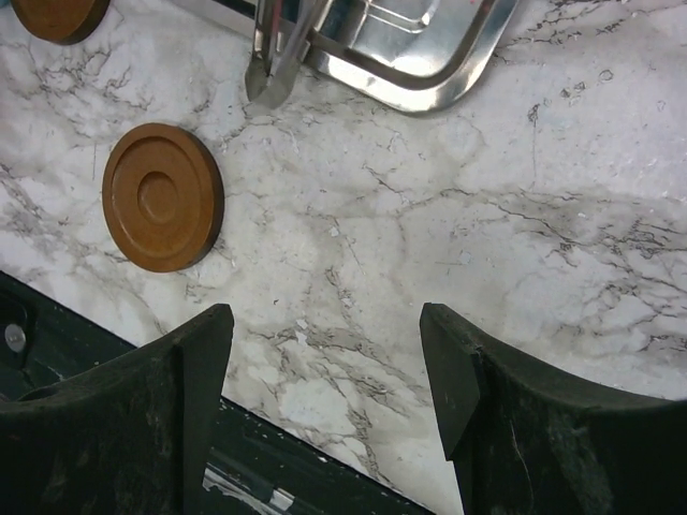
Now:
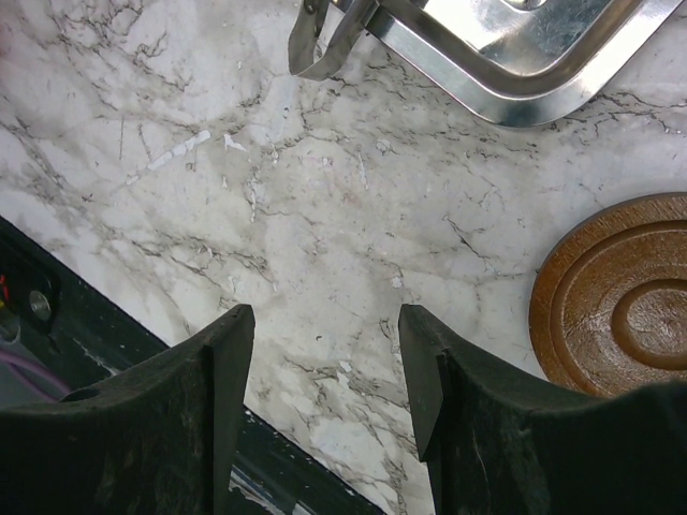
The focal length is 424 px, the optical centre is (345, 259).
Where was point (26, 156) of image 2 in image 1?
[7, 196]
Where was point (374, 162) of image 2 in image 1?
[302, 134]
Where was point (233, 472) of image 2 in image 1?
[208, 470]
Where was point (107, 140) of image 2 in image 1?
[82, 165]
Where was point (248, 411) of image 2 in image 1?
[219, 398]
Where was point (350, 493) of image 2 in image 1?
[323, 459]
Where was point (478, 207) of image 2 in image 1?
[387, 151]
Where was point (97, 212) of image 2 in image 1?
[72, 233]
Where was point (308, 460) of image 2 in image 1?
[280, 435]
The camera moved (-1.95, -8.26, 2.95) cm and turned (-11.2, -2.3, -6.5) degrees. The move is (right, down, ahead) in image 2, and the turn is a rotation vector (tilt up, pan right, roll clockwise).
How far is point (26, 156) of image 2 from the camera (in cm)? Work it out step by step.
In image 1: (7, 196)
Lens distortion: small
With the camera's turn undone = (7, 196) rotated by (11.2, 2.3, 6.5) degrees = (30, 72)
Shift in y = 72 - 156 = -84 px
Pixels from centre = 72 - 259 = -187 px
Depth = (focal length × move down - pixels from centre × move ahead) / shift = (424 × (-8.26) - (-187) × 2.95) / (-84) = (-3502.24 - (-551.65)) / (-84) = -2950.59 / (-84) = 35.1 cm
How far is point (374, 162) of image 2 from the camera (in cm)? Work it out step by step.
In image 1: (302, 134)
Lens distortion: small
With the camera's turn undone = (302, 134) rotated by (11.2, 2.3, 6.5) degrees = (337, 34)
Shift in y = 34 - 162 = -128 px
Pixels from centre = 34 - 259 = -225 px
Depth = (focal length × move down - pixels from centre × move ahead) / shift = (424 × (-8.26) - (-225) × 2.95) / (-128) = (-3502.24 - (-663.75)) / (-128) = -2838.49 / (-128) = 22.2 cm
